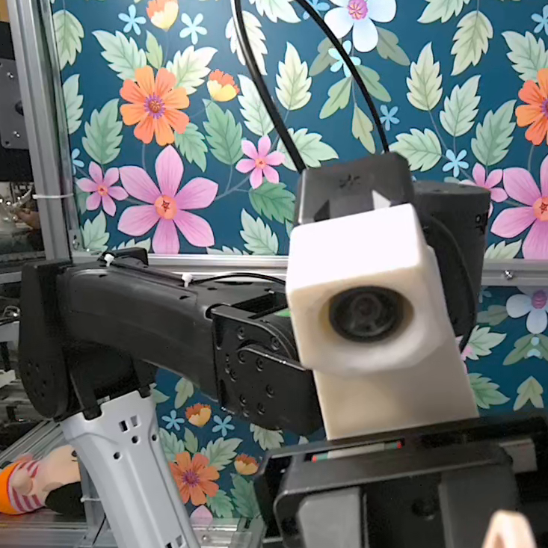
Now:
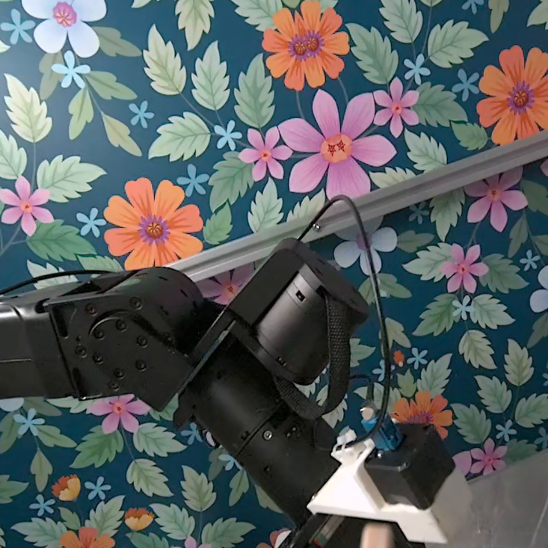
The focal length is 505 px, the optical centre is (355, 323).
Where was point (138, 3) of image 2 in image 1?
[424, 19]
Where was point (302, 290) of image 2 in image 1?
moved
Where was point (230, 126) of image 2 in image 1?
[461, 155]
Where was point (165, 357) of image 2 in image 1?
moved
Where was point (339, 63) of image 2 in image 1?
out of view
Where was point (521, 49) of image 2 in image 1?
out of view
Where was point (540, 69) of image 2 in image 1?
out of view
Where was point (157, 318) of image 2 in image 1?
moved
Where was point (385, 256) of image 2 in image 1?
out of view
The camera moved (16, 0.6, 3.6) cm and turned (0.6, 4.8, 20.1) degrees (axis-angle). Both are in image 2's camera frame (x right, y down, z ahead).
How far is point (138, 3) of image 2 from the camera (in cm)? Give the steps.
In image 1: (424, 19)
Lens distortion: small, but non-square pixels can throw off triangulation
Depth by eye: about 57.4 cm
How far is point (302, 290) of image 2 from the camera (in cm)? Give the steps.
In image 1: it moved, so can't triangulate
Depth by eye: about 28.4 cm
